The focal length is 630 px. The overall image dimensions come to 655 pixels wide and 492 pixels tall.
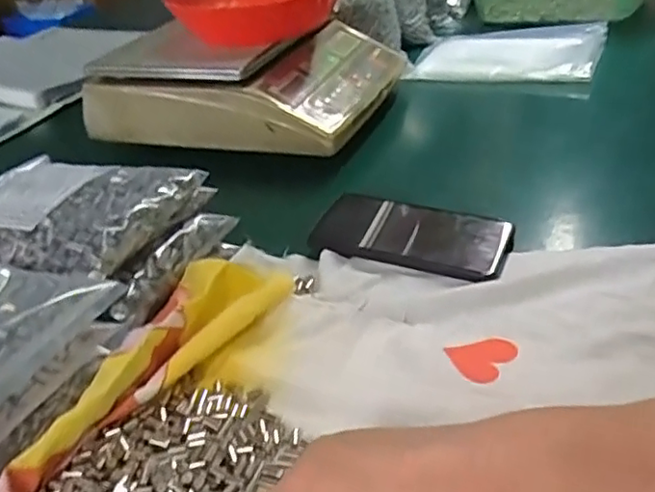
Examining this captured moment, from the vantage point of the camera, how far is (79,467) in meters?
0.366

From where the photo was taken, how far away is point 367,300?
461mm

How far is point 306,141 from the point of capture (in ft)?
2.158

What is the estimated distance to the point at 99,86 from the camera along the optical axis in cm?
72.3

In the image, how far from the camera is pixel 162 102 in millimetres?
700

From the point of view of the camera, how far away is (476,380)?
0.394 m

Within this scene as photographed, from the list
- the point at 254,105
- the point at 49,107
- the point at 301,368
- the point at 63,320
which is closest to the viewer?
the point at 63,320

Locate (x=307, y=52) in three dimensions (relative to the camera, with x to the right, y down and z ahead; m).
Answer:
(-0.023, -0.228, 0.744)

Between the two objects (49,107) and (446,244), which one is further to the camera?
(49,107)

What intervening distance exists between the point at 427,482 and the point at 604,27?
83.4 cm

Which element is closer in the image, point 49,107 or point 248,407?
point 248,407

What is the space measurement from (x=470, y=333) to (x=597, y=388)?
0.089m

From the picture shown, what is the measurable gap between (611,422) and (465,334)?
6.80 inches

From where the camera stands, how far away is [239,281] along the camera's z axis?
0.474m

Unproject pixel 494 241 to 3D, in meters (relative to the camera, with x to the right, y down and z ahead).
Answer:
(0.135, -0.003, 0.500)

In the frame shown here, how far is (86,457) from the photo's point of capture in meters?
0.371

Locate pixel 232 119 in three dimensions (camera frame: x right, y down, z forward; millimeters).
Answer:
(-100, -134, 673)

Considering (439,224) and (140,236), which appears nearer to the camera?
(140,236)

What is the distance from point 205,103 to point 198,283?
0.287 meters

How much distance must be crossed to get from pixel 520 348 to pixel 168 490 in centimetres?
23.3

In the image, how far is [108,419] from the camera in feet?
1.287

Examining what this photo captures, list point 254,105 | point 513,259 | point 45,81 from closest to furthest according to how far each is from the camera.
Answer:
point 513,259, point 254,105, point 45,81

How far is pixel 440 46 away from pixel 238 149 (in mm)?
389
